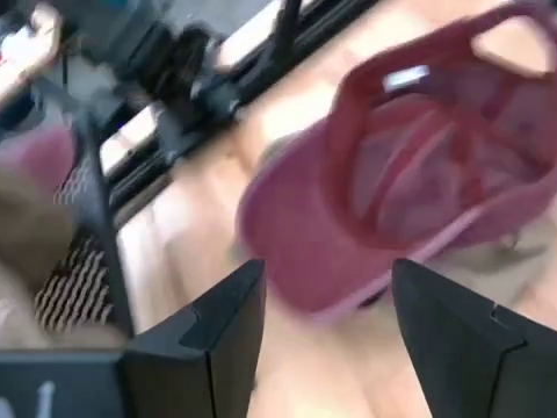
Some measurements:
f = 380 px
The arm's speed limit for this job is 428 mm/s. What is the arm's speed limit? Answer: The arm's speed limit is 428 mm/s.
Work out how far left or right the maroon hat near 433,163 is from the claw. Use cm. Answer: 9.0 centimetres to the right
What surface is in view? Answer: It is a pale, light tan surface.
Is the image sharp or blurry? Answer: Blurry
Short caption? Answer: Cap seen between gripper jaws
